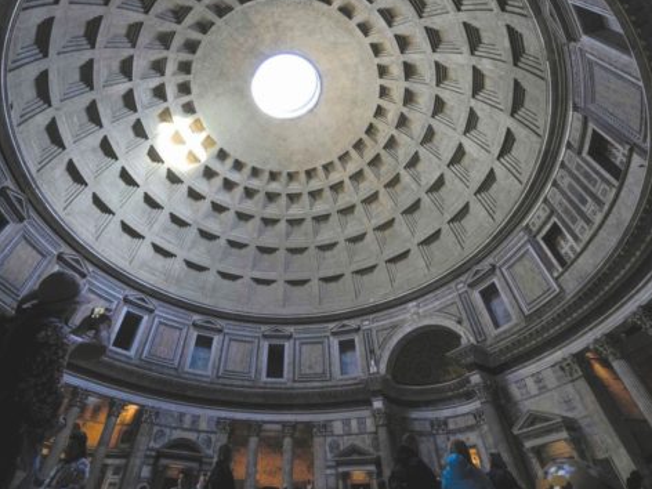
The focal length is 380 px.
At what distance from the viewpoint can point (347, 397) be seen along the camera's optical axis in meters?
18.9

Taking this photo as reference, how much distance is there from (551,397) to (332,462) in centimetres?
940

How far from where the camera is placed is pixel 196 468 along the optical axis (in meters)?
16.0

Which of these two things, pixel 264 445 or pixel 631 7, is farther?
pixel 264 445

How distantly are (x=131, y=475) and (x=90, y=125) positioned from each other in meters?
16.9

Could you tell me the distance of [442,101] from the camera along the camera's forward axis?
2148 centimetres

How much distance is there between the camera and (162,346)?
19199mm

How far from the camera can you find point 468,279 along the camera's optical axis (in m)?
19.6

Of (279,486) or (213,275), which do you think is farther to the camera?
(213,275)

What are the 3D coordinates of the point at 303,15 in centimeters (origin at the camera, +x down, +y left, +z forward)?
(-1300, 141, 2160)

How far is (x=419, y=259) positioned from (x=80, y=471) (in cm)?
1968

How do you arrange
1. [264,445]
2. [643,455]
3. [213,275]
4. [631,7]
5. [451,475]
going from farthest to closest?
1. [213,275]
2. [264,445]
3. [643,455]
4. [631,7]
5. [451,475]

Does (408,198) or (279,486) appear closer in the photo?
(279,486)

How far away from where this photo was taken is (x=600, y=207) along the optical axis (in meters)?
14.4

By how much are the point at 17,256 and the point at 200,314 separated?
9368 mm

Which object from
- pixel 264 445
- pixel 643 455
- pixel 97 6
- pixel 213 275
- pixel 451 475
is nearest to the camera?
pixel 451 475

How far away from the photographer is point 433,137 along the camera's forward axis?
22.6 metres

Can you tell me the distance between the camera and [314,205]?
87.0 ft

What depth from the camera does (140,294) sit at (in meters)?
19.7

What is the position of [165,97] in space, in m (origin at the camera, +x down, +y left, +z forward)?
(-8.75, 9.65, 21.76)

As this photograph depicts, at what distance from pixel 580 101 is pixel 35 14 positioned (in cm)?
2030

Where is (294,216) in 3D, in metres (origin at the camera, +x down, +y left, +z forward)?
(-1.95, 2.28, 26.13)

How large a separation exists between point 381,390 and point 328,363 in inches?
151
